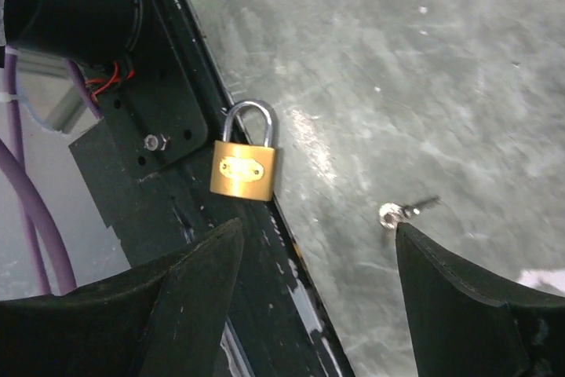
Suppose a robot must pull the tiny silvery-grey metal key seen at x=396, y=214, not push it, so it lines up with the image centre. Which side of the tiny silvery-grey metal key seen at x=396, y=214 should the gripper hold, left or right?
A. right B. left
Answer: B
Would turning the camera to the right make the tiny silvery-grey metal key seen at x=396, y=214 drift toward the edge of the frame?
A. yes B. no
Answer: B
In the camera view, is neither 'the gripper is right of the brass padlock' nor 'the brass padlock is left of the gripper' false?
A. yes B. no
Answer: A
